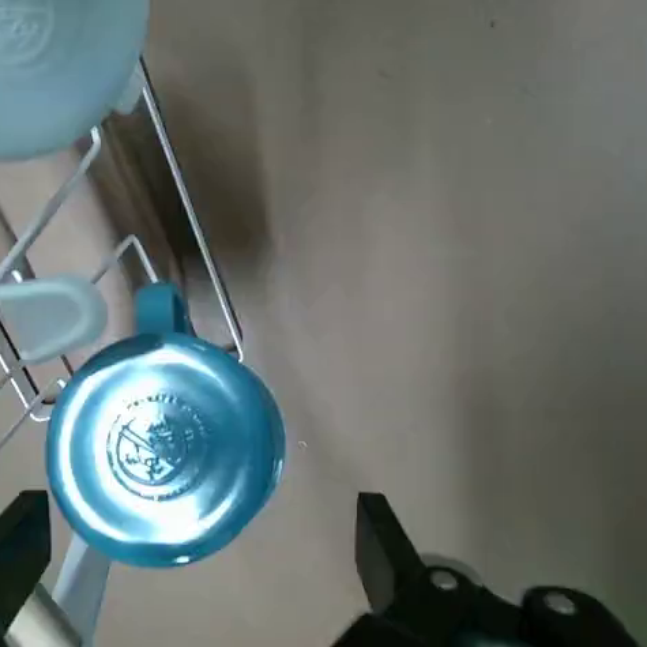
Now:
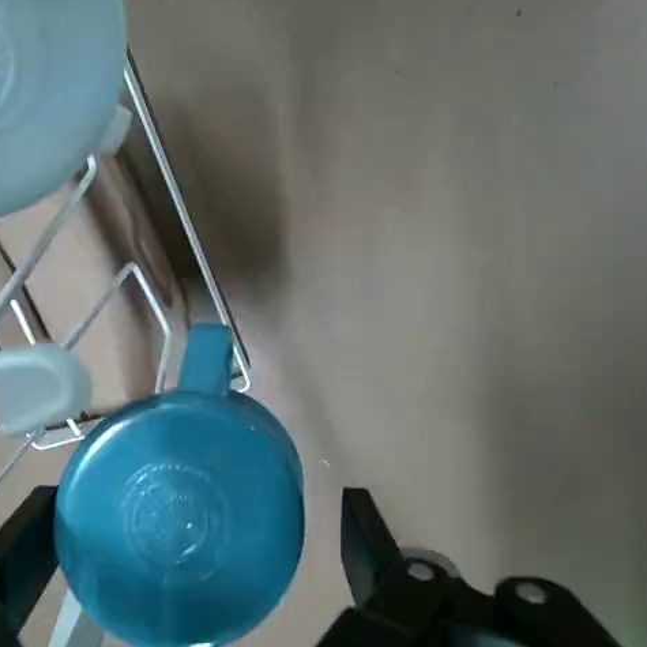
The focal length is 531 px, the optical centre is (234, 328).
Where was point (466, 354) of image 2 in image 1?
[446, 336]
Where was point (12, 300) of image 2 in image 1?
[15, 269]
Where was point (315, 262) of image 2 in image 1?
[306, 242]
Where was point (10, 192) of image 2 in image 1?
[41, 135]
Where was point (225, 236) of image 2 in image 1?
[221, 215]
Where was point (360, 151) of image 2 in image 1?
[350, 137]
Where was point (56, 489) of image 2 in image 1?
on the gripper
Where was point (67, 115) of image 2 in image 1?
[95, 67]
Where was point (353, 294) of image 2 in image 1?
[341, 275]
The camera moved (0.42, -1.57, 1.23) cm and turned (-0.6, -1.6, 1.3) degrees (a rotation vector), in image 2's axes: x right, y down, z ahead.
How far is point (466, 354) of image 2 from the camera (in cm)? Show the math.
Same point in image 1: (446, 336)
Lens distortion: small
Without the rotation = (446, 336) rotated by (0.6, 1.6, -1.3) degrees = (463, 325)
Disparity in y = 325 − 354 = -29 px
Pixels from centre = 325 − 328 = -3 px
Depth = (focal length × move down − pixels from centre × move ahead) ÷ disparity = (531 × (-1.57) − (-3) × 1.23) ÷ (-29) = (-833.67 − (-3.69)) ÷ (-29) = -829.98 ÷ (-29) = 28.6 cm
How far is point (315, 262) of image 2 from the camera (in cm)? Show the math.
Same point in image 1: (306, 242)
Lens distortion: small
Without the rotation = (306, 242) rotated by (0.6, 1.6, -1.3) degrees = (319, 234)
Disparity in y = 234 − 262 = -28 px
Pixels from centre = 234 − 328 = -94 px
Depth = (focal length × move down − pixels from centre × move ahead) ÷ disparity = (531 × (-1.57) − (-94) × 1.23) ÷ (-28) = (-833.67 − (-115.62)) ÷ (-28) = -718.05 ÷ (-28) = 25.6 cm
